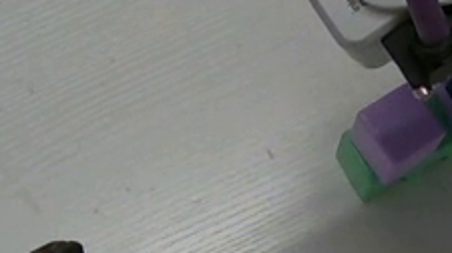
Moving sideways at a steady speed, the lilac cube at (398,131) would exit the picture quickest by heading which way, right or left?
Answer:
right
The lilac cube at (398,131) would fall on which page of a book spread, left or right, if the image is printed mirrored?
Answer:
left
